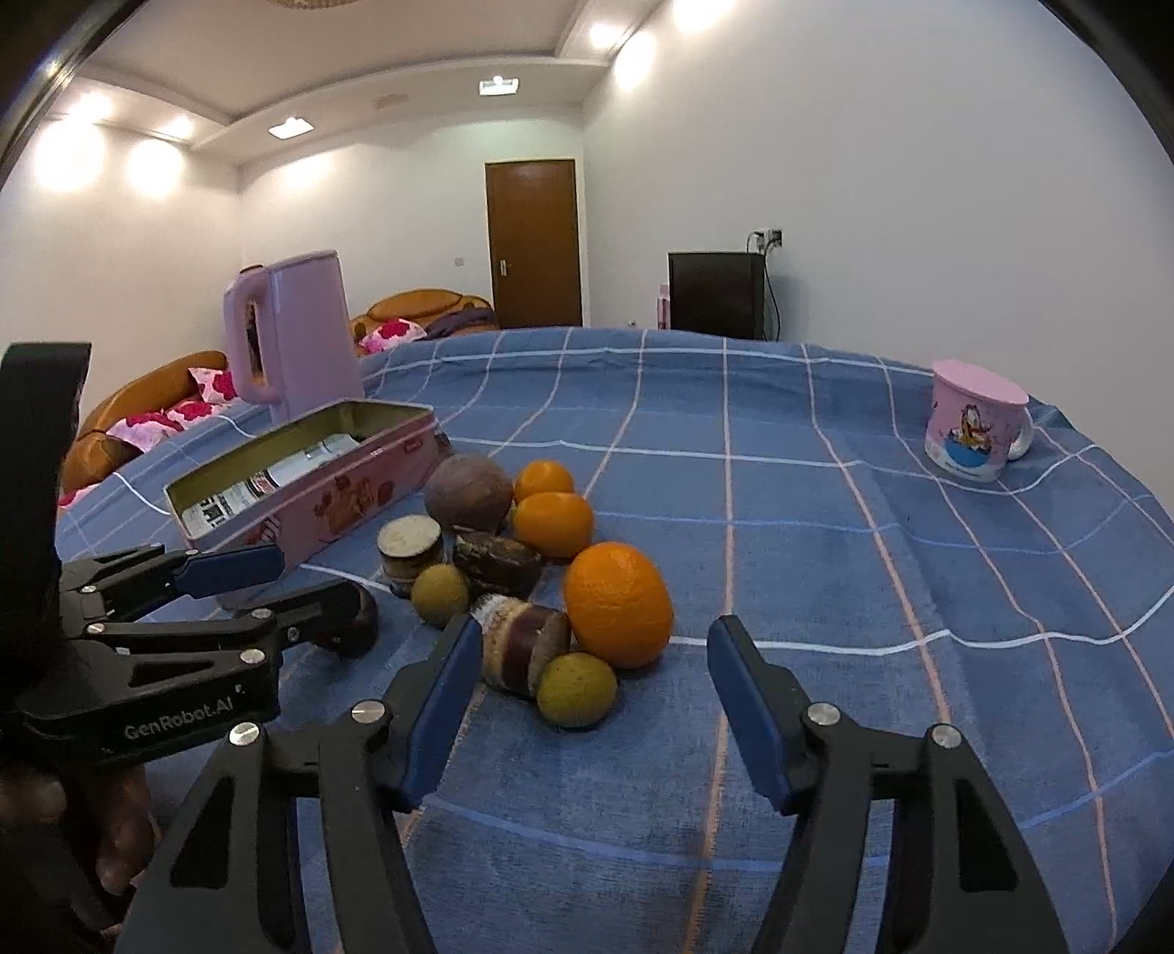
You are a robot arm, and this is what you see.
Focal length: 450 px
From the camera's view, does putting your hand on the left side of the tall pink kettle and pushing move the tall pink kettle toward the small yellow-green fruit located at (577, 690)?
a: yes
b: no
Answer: a
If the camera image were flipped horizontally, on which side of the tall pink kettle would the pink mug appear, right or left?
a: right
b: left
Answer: b
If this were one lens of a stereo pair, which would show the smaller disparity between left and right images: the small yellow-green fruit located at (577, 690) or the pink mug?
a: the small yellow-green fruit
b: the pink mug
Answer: b
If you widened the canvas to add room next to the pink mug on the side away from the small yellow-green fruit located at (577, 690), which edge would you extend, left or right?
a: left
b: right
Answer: b
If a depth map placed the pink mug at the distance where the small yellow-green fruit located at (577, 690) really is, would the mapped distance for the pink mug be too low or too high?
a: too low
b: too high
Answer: a
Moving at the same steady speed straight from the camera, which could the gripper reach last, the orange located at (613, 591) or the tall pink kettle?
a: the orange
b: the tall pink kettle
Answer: b
